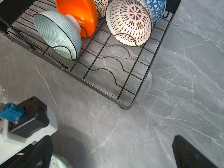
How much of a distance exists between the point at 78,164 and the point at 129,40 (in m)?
0.285

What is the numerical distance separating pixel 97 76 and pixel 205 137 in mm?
262

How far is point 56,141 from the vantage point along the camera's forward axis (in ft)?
0.872

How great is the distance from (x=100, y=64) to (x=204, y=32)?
299 mm

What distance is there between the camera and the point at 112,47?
318mm

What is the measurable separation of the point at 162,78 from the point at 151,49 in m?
0.079

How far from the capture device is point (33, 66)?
1.050 feet

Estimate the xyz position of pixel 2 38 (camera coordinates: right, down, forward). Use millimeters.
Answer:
(-331, -129, 354)

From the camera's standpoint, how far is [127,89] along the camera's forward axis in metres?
0.284

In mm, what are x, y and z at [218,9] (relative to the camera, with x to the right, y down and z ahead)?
(319, -208, 329)

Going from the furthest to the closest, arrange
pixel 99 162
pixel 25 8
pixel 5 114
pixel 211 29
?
pixel 25 8
pixel 211 29
pixel 99 162
pixel 5 114

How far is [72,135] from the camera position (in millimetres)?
266

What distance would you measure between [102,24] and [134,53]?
0.398 feet

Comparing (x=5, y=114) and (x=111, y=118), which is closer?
(x=5, y=114)

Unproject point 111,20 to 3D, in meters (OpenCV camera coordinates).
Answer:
(-0.001, -0.149, 0.285)

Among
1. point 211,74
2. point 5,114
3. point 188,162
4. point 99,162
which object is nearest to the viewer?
point 188,162

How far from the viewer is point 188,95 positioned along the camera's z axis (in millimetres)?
270

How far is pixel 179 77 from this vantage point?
28.3 centimetres

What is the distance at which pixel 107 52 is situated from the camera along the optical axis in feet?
1.031

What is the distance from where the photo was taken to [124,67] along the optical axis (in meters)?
0.299

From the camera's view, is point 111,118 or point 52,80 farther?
point 52,80

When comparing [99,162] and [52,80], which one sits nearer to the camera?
[99,162]

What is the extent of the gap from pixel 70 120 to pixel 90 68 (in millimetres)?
119
